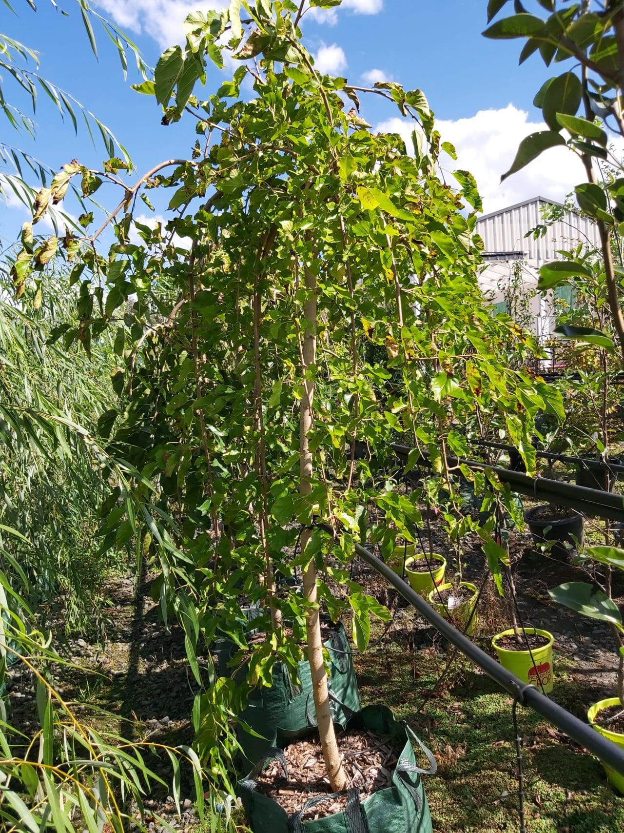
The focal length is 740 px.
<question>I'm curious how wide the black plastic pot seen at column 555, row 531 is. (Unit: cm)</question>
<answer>35 cm</answer>
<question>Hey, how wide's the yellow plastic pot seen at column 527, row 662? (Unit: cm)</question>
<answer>26 cm</answer>
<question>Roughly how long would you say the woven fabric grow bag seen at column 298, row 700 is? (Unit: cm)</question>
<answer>46 cm</answer>
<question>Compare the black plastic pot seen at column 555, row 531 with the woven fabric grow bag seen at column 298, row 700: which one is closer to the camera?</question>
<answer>The woven fabric grow bag</answer>
